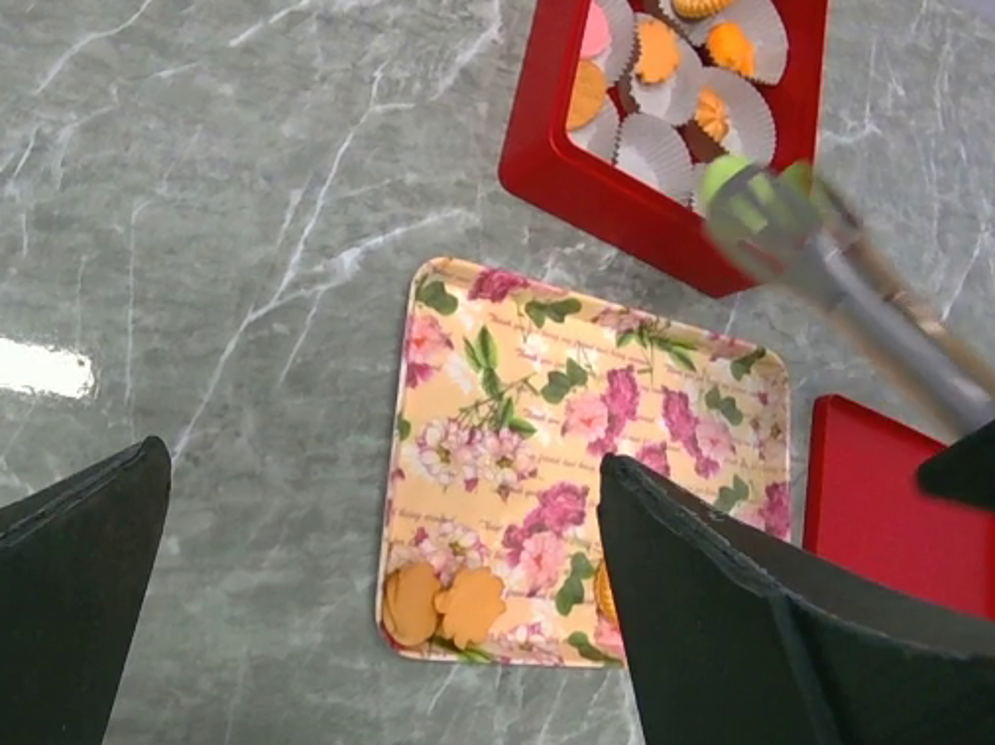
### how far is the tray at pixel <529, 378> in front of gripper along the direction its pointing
Approximately 20.6 centimeters

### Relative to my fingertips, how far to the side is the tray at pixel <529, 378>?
Right: 7.2 centimeters

